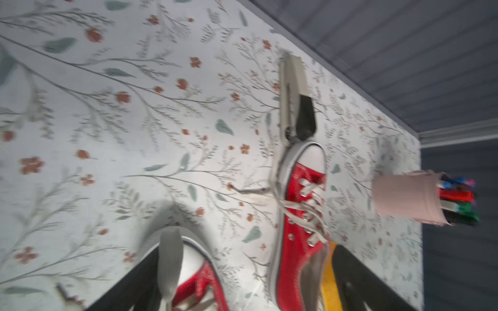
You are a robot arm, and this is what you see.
> If we only count the gripper's forward direction, how far is the shoe at <301, 243> from the fingertips, in cm?
About 9.6 cm
> Lateral shift needed to align the end effector with the shoe at <301, 243>, in cm?
Right: 7.1 cm
